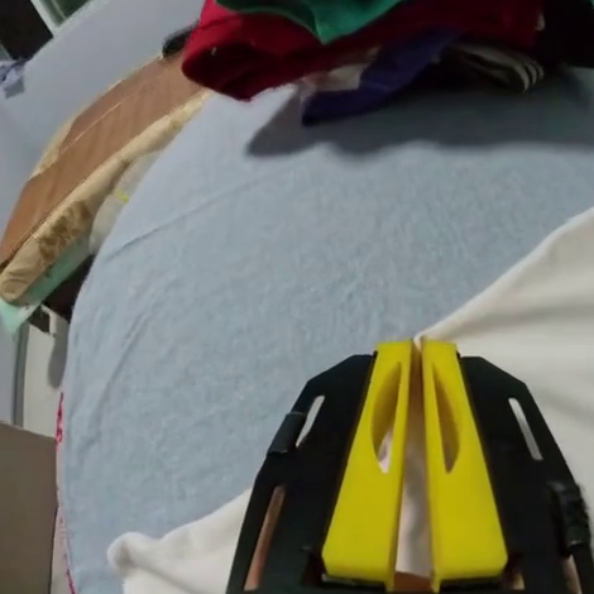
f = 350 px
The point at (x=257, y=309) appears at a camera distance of 24.2 cm.
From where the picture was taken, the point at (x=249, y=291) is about 25.3 cm away.
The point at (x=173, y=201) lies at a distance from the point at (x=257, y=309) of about 18.8 cm.
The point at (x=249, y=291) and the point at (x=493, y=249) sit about 16.3 cm from each other.
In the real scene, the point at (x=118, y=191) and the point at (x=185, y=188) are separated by 102.9 cm, point to point.
